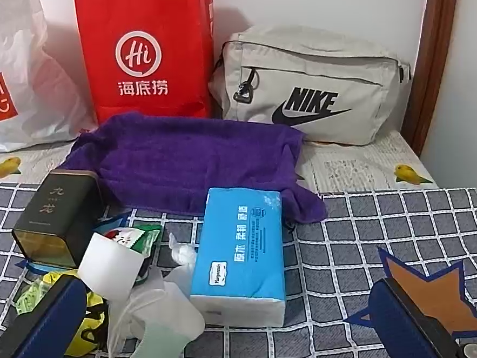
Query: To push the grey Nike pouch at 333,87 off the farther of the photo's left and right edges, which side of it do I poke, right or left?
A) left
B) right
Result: B
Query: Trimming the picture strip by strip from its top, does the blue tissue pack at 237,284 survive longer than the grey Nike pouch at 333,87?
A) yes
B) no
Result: A
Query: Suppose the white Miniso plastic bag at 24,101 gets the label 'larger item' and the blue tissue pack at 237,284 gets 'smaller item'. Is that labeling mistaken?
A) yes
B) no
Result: B
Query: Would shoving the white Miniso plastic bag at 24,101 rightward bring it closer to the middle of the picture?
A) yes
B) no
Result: A
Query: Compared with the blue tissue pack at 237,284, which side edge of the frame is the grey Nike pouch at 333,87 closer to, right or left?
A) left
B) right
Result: B
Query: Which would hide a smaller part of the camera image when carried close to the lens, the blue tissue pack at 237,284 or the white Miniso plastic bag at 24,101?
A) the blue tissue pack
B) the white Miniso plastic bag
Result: A
